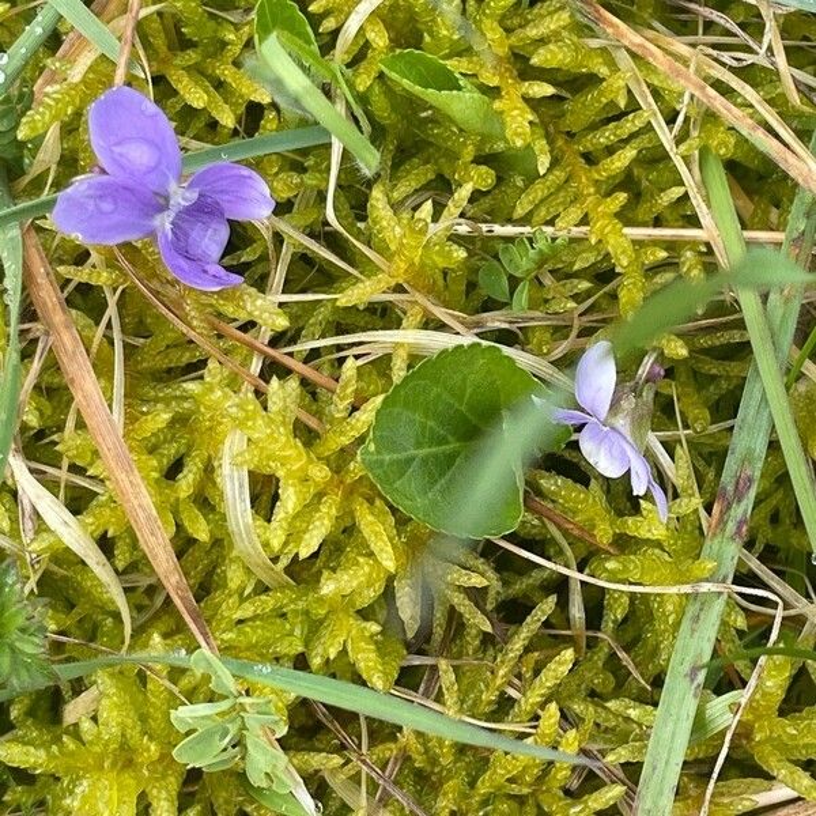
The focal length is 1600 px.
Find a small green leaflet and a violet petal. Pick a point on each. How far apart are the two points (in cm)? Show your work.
Small green leaflet: pixel (454, 441), depth ≈ 15.2 cm
Violet petal: pixel (135, 139), depth ≈ 14.0 cm
Gap across the image ≈ 3.9 cm
Depth gap = 15.2 - 14.0 = 1.2 cm
Straight-line distance = sqrt(gap across the image^2 + depth gap^2) = sqrt(3.9^2 + 1.2^2) = 4.1 cm
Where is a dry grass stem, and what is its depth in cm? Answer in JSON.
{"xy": [109, 435], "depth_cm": 15.4}
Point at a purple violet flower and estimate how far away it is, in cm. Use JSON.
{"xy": [158, 193], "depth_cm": 14.3}
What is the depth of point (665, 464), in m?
0.160
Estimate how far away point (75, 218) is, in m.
0.137
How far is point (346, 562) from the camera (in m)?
0.157
